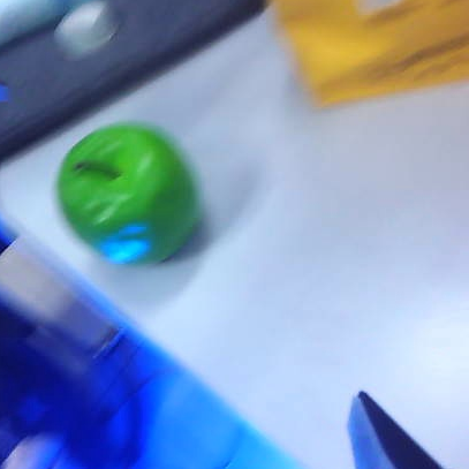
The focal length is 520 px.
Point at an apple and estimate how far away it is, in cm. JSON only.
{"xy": [128, 194], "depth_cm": 27.0}
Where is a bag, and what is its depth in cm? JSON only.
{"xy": [411, 4], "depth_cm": 24.9}
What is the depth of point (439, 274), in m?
0.25
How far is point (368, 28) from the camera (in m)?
0.27
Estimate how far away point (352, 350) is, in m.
0.24
